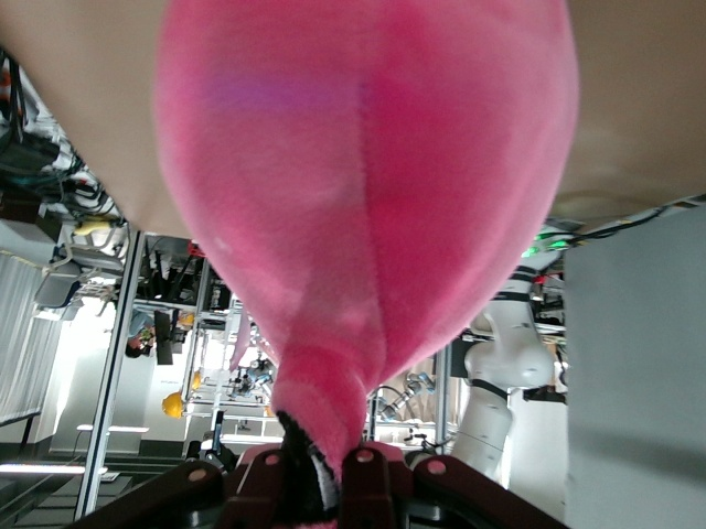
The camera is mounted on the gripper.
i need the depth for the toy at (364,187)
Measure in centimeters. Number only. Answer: 12.2
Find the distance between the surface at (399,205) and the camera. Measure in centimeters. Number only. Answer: 12.6
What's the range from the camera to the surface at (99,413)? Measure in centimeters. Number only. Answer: 130.7
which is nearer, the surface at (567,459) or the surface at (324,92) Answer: surface at (324,92)
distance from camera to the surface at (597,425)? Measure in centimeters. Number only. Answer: 166.1
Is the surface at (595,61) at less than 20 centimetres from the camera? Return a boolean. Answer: false
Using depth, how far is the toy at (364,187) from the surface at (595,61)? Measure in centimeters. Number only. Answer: 53.7
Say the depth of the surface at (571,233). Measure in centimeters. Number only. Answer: 103.5
